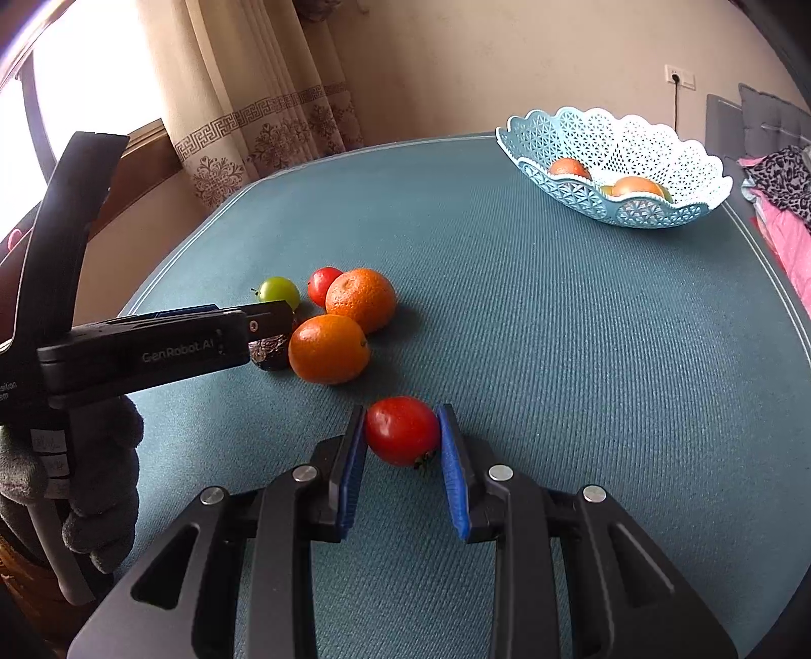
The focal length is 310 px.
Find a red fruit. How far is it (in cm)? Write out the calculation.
Pixel: (401, 426)
Edges: (402, 396), (402, 466)
Size in the image = 466 - 396 = 70 px
Real size ≈ 2.6 cm
Depth = focal length · real size / size in the image = 310 · 2.6 / 70 = 11.5 cm
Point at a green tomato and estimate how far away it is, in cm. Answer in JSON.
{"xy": [274, 289], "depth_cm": 19.5}
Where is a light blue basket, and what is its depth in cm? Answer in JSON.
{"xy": [612, 147], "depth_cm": 23.6}
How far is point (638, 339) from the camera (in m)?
0.13
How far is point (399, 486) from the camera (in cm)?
12.0
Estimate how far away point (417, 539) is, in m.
0.10
